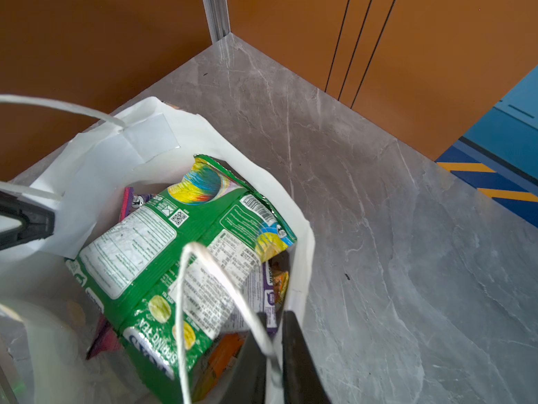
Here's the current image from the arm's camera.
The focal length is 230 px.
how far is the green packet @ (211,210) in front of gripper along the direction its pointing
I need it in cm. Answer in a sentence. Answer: Depth-wise, along the approach, the green packet @ (211,210) lies in front of the fingers by 10.8 cm.
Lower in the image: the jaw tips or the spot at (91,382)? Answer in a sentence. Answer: In the image, the spot at (91,382) appears lower than the jaw tips.
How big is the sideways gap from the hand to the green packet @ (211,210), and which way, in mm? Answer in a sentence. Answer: To line the gripper up with the green packet @ (211,210), it needs to move 51 mm left.
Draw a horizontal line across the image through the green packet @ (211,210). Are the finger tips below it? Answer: Yes.
